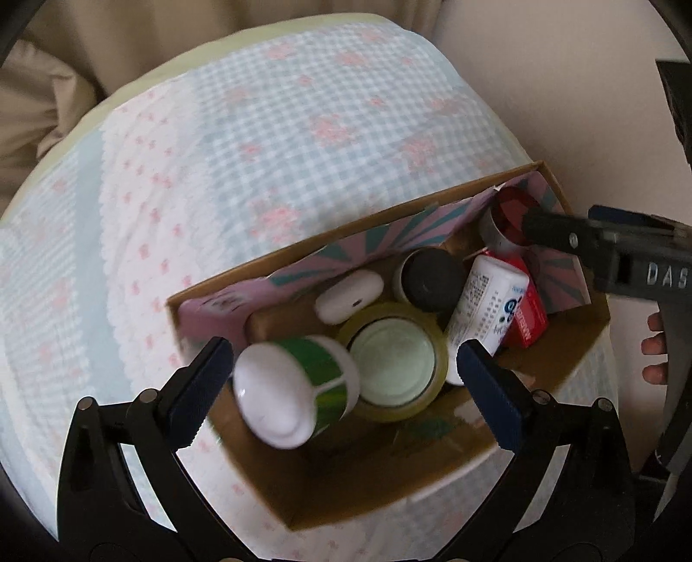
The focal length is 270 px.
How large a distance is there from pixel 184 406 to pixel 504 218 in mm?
238

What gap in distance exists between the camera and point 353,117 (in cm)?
30.8

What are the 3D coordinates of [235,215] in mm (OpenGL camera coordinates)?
(-119, 57, -266)

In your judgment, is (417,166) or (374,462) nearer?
(374,462)

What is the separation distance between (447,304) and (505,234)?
0.260ft

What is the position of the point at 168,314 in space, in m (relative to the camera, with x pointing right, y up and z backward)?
(-0.109, -0.029, -0.135)

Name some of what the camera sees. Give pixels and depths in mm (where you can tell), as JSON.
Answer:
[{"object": "cardboard box", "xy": [575, 342]}, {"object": "red-lidded jar", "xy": [506, 221], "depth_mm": 188}, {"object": "white earbud case", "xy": [350, 296], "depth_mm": 217}, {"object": "green-and-white jar", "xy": [294, 389], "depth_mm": 149}, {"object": "red carton", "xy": [526, 318], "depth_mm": 202}, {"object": "white bottle", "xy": [489, 303], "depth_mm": 179}]

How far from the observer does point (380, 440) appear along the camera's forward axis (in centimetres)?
19.6

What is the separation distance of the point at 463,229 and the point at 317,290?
0.165m

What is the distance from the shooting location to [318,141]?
0.295m

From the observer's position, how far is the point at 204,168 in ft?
0.902

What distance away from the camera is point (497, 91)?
42.5 centimetres

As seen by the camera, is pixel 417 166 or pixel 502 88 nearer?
pixel 417 166

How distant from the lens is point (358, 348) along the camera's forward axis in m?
0.197

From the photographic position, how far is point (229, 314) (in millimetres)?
195

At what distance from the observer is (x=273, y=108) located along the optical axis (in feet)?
0.988

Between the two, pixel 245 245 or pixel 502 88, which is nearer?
pixel 245 245

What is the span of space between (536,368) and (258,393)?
0.221m
